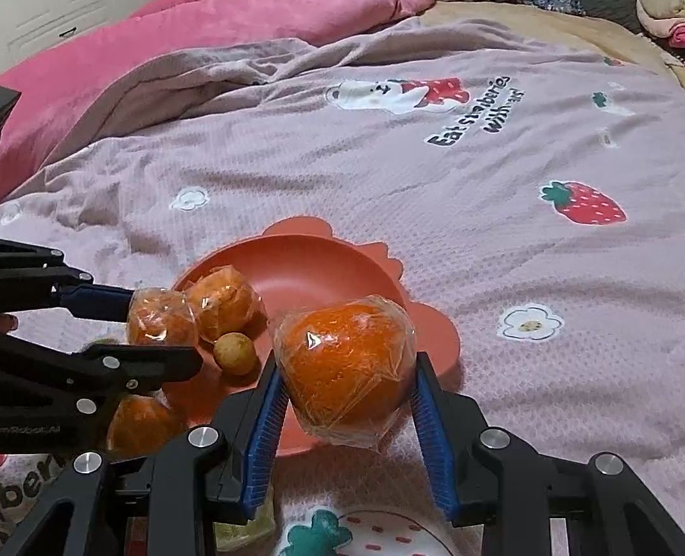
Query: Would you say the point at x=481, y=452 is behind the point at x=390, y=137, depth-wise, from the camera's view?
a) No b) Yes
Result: a)
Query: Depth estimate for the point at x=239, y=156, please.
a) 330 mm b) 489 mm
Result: a)
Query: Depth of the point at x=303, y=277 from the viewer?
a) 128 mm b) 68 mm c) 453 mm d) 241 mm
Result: d)
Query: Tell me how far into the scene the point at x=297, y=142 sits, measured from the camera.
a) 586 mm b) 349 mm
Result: b)
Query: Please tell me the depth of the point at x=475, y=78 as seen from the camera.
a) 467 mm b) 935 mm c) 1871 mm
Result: a)
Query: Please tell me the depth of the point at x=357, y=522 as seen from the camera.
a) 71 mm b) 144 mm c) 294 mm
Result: b)
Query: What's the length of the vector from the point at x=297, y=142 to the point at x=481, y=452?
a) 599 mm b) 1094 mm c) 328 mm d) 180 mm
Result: c)
